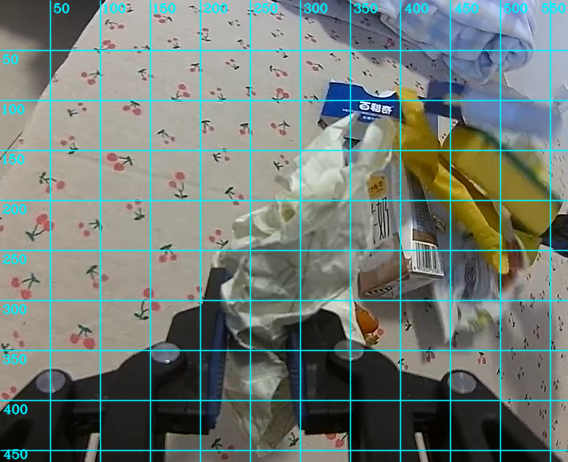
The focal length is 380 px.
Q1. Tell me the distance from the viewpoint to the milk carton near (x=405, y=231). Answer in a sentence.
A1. I'd estimate 22.5 cm.

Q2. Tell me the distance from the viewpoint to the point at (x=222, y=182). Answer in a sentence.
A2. It's 24.2 cm away.

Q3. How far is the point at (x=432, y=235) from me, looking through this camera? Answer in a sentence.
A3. That's 23.4 cm.

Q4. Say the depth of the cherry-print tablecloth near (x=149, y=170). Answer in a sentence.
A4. The camera is 22.3 cm from the cherry-print tablecloth near (x=149, y=170).

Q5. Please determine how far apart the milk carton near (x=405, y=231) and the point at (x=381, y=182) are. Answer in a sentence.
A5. My estimate is 4.4 cm.

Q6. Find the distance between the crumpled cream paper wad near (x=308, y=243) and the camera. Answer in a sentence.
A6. The depth is 8.8 cm.

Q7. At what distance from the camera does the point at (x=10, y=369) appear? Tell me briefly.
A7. Maybe 14.4 cm.

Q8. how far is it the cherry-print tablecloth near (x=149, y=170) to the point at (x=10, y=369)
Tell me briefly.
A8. Estimated: 14.7 cm.

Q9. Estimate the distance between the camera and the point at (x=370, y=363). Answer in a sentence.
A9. I'd say 7.6 cm.

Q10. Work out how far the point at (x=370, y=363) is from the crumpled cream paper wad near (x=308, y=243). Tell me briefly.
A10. 3.1 cm or so.

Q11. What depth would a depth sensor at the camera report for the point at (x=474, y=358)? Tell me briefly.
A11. Roughly 27.7 cm from the viewpoint.

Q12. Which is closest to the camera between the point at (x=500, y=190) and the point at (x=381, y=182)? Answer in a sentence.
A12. The point at (x=500, y=190) is in front.

